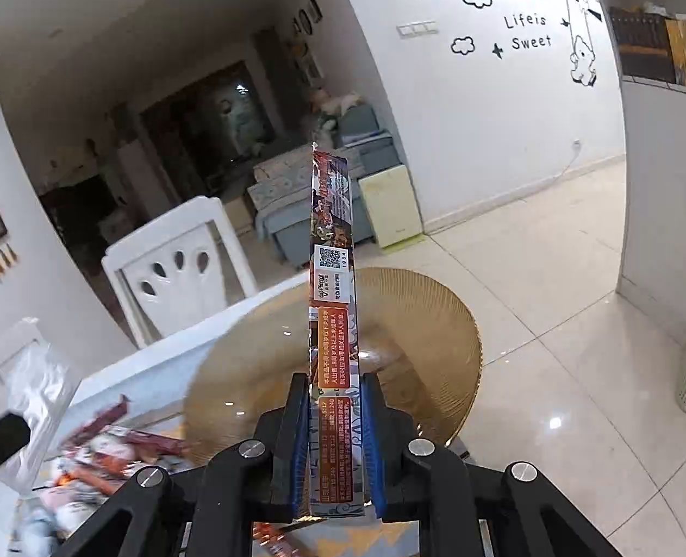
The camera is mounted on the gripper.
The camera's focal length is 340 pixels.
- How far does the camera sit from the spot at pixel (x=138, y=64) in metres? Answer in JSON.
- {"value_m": 3.02}
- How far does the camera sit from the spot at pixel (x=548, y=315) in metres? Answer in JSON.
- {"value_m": 1.24}
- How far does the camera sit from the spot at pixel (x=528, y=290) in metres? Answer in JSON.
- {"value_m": 1.40}
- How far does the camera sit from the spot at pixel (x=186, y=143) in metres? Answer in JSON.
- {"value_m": 4.68}
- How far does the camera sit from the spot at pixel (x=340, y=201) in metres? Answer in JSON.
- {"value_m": 0.15}
